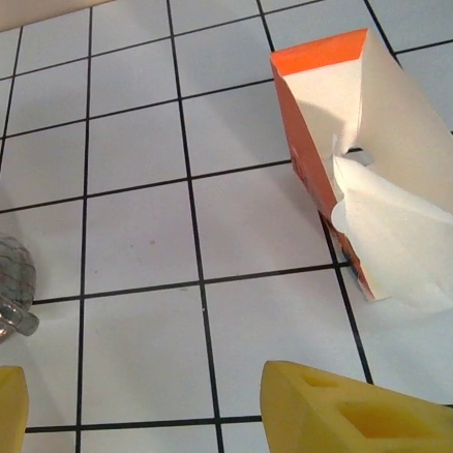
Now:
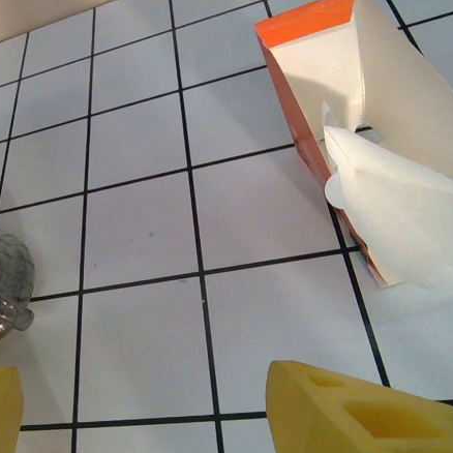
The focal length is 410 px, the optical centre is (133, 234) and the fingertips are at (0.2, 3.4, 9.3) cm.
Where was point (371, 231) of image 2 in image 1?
[366, 251]
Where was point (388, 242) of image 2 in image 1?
[380, 261]
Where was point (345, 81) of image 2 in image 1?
[346, 108]
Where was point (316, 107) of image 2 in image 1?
[327, 137]
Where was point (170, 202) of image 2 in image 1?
[170, 211]
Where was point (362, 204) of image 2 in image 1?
[362, 228]
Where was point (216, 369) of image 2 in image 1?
[216, 375]
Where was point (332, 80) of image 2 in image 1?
[335, 107]
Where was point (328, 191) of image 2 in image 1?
[334, 217]
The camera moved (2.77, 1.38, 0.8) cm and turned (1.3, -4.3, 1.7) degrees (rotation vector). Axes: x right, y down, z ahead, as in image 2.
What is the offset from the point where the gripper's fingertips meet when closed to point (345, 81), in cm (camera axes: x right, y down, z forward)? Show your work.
Match in image 1: (346, 108)
Lens distortion: small
With the camera's turn undone = (346, 108) rotated by (-1.3, 4.3, -1.7) degrees = (381, 106)
Shift in x = 381 - 345 = 36 px
Pixels from centre = 381 - 133 = 248 px
Depth = (focal length × move right - pixels from centre × move ahead) / shift = (410 × 2.77 - 248 × 0.8) / 36 = (1135.7 - 198.4) / 36 = 937.3 / 36 = 26.0 cm
Right of the camera ≈ 13.7 cm
Down from the camera ≈ -9.8 cm
Offset = (right, down, depth) - fingertips = (13.7, -9.8, 26.0) - (0.2, 3.4, 9.3) = (13.5, -13.2, 16.7) cm
Between the fingers? no
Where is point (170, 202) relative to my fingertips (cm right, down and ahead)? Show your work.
Match in image 1: (170, 211)
Lens distortion: small
With the camera's turn undone = (170, 211) rotated by (-1.3, 4.3, -1.7) degrees = (201, 219)
Shift in x = 201 - 170 = 31 px
Pixels from centre = 201 - 133 = 68 px
Depth = (focal length × move right - pixels from centre × move ahead) / shift = (410 × 2.77 - 68 × 0.8) / 31 = (1135.7 - 54.4) / 31 = 1081.3 / 31 = 34.9 cm
Right of the camera = (x - centre x) × depth / focal length = (170 - 133) × 34.9 / 410 = 3.1 cm
Down from the camera = (y - centre y) × depth / focal length = (202 - 234) × 34.9 / 410 = -2.7 cm
Offset = (right, down, depth) - fingertips = (3.1, -2.7, 34.9) - (0.2, 3.4, 9.3) = (2.9, -6.1, 25.6) cm
Between the fingers? no
